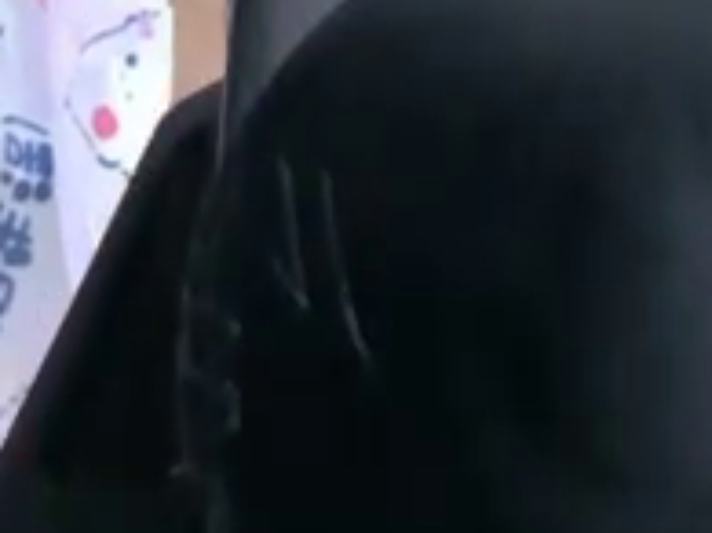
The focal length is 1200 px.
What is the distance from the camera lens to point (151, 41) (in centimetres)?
41.8

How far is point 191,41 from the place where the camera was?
32.14 inches

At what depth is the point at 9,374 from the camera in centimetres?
48.4

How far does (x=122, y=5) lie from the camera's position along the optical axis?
0.41m

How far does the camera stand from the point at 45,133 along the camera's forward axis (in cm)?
46.2
